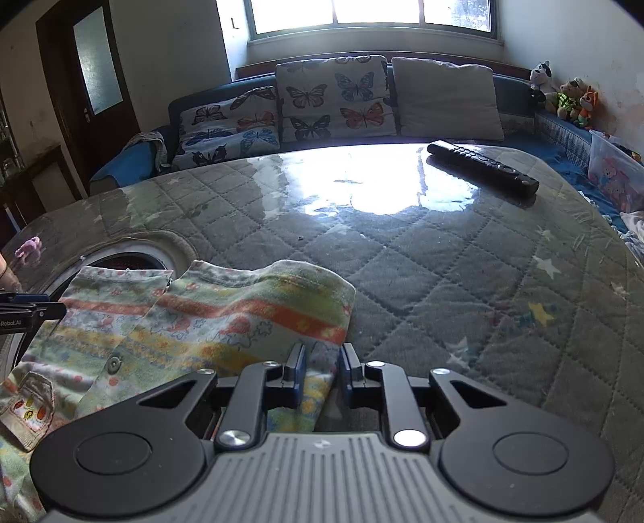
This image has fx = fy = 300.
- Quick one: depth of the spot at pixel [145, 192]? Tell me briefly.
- Roughly 412 millimeters.
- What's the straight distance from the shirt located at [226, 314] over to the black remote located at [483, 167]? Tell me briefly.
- Estimated: 334 millimeters.
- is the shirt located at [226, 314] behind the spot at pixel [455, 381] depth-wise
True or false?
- True.
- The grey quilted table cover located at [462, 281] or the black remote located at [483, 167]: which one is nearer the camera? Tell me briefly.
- The nearer one is the grey quilted table cover.
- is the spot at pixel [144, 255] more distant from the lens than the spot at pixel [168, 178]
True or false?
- False.
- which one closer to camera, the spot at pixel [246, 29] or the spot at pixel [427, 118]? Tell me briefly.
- The spot at pixel [427, 118] is closer.
